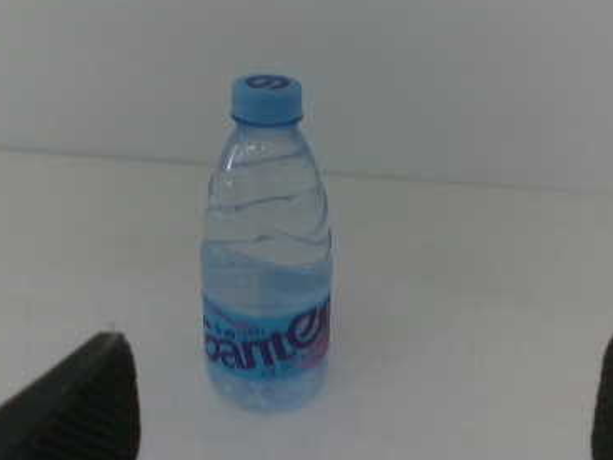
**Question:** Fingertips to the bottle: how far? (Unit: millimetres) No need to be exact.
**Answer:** 220 millimetres

